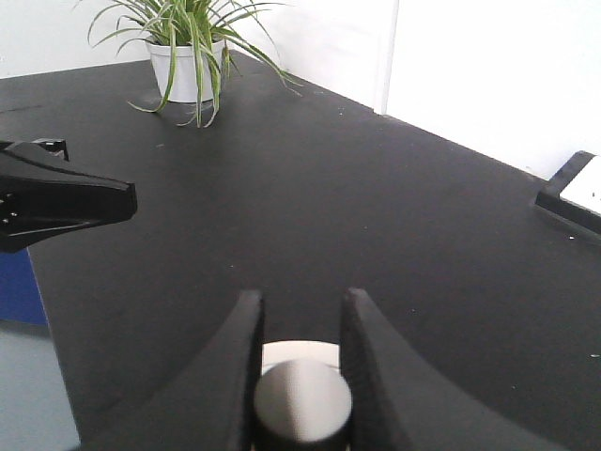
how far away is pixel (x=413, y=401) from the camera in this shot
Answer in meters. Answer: 0.072
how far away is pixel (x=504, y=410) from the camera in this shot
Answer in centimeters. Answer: 40.2
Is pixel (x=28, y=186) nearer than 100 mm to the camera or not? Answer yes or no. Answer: no
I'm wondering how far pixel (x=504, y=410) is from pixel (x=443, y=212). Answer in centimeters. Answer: 32.6
